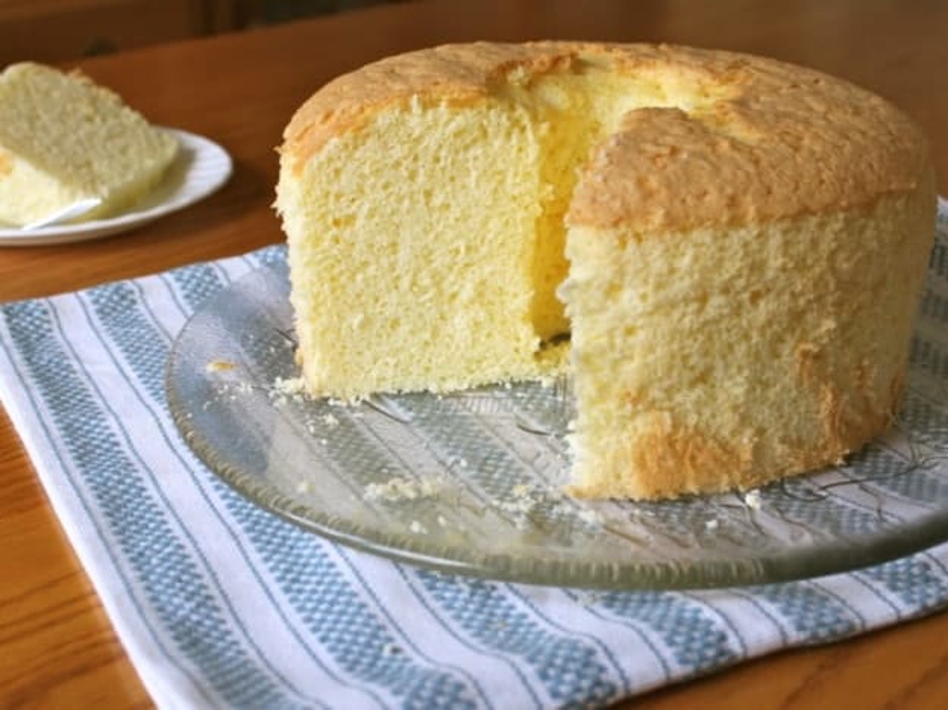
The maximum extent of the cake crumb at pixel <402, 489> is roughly 0.023 m.
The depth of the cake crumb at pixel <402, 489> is 0.625 m.
